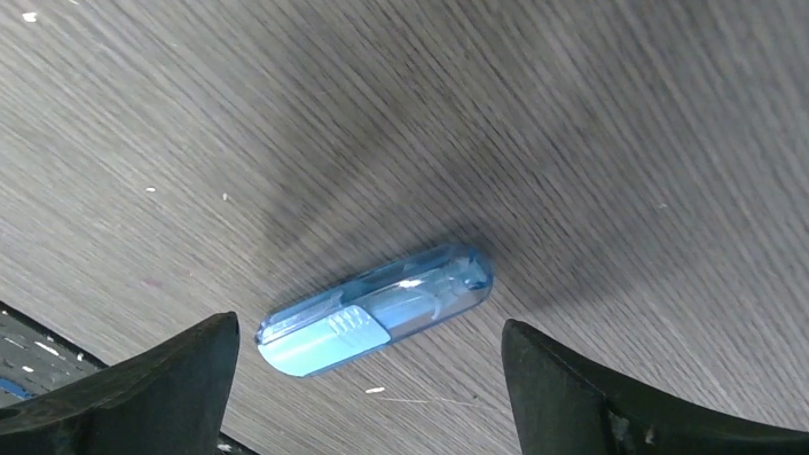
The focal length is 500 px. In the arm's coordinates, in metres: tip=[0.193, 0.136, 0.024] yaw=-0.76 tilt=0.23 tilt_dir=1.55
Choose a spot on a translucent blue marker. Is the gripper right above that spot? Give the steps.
Translucent blue marker: pixel (402, 298)
Going straight down, the gripper lands at: (367, 322)
Gap right in the picture ~ 0.010 m
Gap up in the picture ~ 0.011 m
Picture right, in the arm's axes = (cos(yaw), sin(yaw)) = (cos(-0.76), sin(-0.76)) = (0.725, -0.689)
Picture up, in the arm's axes = (-sin(yaw), cos(yaw)) = (0.689, 0.725)
Move = gap right * picture right + gap up * picture up = 0.010 * (0.725, -0.689) + 0.011 * (0.689, 0.725) = (0.015, 0.001) m
New position = tip + move = (0.193, 0.136) + (0.015, 0.001) = (0.208, 0.137) m
Distance to move = sqrt(0.015**2 + 0.001**2) = 0.015 m
Lined up (within 0.02 m)? 0.015 < 0.02, so yes
